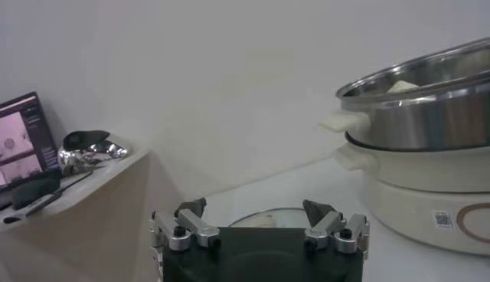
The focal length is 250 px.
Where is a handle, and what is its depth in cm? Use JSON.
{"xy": [346, 120], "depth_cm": 33.2}
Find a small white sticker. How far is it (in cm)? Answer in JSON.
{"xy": [442, 219], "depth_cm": 29.5}
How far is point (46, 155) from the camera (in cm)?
72.1
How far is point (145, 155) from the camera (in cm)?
76.0
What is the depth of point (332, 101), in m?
0.70
